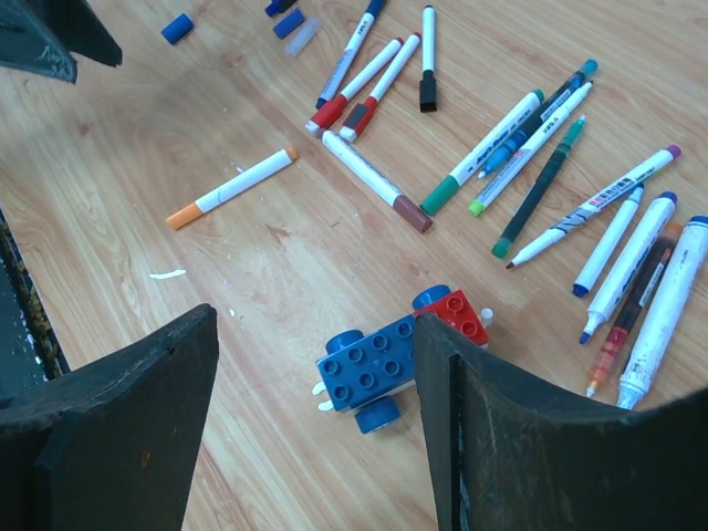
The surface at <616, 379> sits 11.2 inches from the camera.
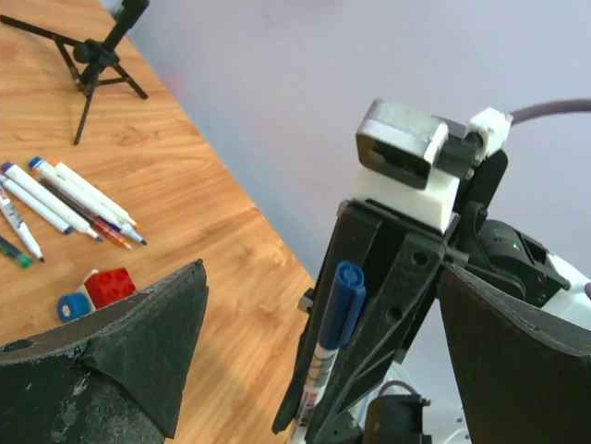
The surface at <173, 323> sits 4.6 inches from the camera.
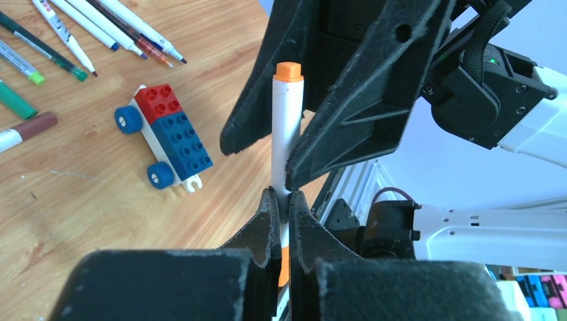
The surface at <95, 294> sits 1.2 inches from the camera.
